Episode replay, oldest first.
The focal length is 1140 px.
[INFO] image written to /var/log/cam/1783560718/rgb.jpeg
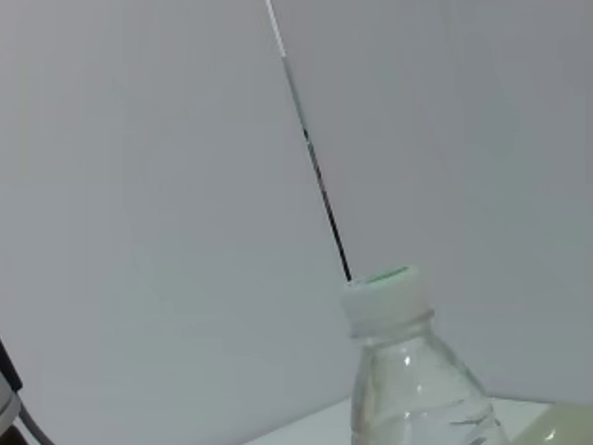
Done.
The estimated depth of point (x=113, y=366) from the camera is 92.9 cm.
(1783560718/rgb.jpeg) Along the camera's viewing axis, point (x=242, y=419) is 97.0 cm out.
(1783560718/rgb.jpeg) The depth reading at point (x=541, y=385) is 82.0 cm.
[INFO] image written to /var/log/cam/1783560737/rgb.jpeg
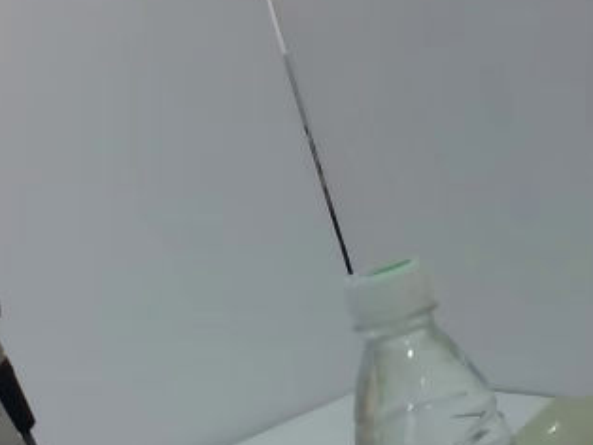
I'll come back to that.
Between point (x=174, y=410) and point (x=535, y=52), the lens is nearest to point (x=535, y=52).
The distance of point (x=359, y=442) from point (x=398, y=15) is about 47.8 cm.
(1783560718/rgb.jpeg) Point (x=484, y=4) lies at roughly 75.4 cm from the camera.
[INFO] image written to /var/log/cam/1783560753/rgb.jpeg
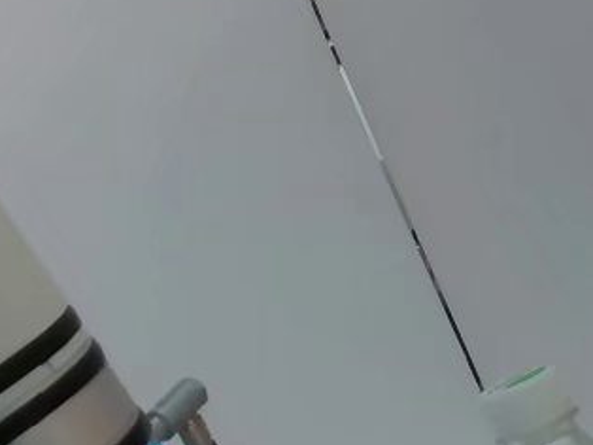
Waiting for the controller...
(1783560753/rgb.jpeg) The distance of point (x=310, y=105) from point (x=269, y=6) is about 9.1 cm.
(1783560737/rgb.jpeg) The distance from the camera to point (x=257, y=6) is 99.2 cm.
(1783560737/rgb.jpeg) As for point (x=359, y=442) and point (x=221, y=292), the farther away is point (x=221, y=292).
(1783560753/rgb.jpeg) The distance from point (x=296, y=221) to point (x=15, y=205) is 22.9 cm.
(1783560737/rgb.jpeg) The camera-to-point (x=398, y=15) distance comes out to 84.3 cm.
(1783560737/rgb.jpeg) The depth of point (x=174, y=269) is 95.3 cm.
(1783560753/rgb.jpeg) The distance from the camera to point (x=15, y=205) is 90.7 cm.
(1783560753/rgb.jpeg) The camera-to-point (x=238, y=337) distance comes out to 94.4 cm.
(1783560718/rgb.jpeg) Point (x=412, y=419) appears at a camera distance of 40.8 cm.
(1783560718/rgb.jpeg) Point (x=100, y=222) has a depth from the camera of 92.9 cm.
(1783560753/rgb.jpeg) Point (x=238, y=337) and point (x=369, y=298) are 12.2 cm apart.
